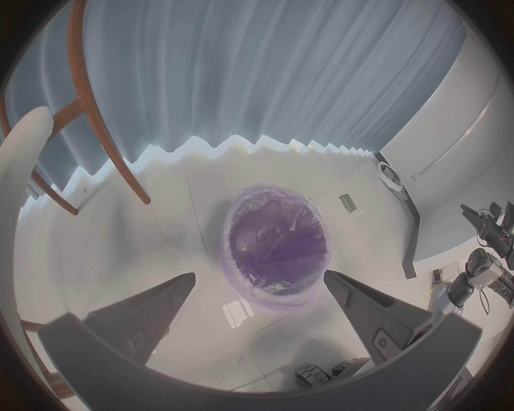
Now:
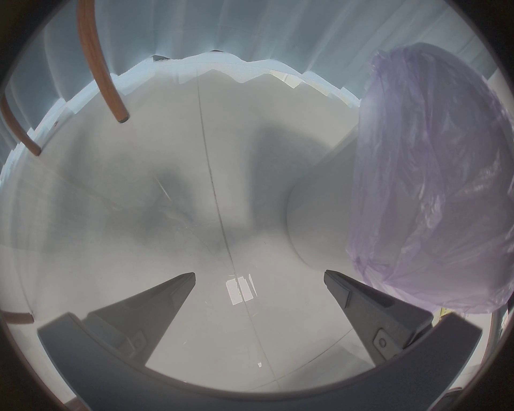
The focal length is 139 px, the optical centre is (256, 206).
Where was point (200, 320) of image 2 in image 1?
[201, 300]
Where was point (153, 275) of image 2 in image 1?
hidden
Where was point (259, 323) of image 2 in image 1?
[228, 301]
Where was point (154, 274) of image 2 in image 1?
hidden
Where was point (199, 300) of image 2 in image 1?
[200, 290]
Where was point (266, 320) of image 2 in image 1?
[232, 300]
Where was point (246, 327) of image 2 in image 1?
[223, 303]
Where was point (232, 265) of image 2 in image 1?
[214, 274]
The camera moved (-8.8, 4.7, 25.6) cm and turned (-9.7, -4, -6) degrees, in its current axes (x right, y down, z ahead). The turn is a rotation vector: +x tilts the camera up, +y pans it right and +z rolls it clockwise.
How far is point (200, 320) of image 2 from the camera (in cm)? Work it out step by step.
In image 1: (201, 300)
Lens distortion: too large to triangulate
Depth ≈ 14.4 cm
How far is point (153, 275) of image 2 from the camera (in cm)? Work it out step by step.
In image 1: hidden, so can't triangulate
Depth ≈ 14.4 cm
